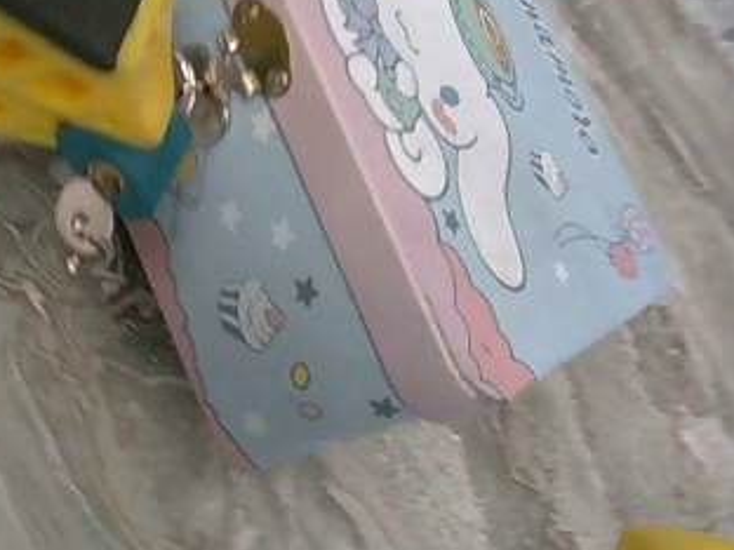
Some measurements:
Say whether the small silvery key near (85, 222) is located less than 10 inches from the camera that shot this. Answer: yes
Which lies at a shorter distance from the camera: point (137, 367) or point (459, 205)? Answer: point (459, 205)
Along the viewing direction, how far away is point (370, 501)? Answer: approximately 11 inches
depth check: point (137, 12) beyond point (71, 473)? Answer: no
